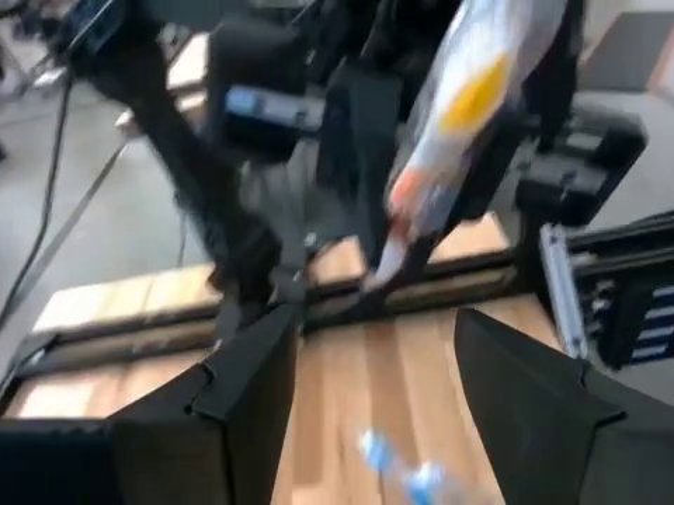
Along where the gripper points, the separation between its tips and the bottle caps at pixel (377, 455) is 27.1 cm.
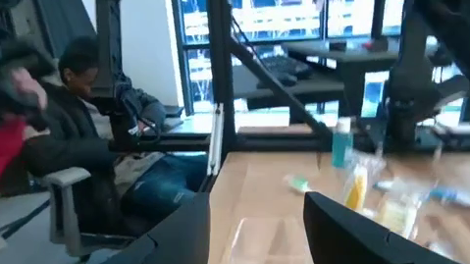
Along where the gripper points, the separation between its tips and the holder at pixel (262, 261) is 20.9 cm.
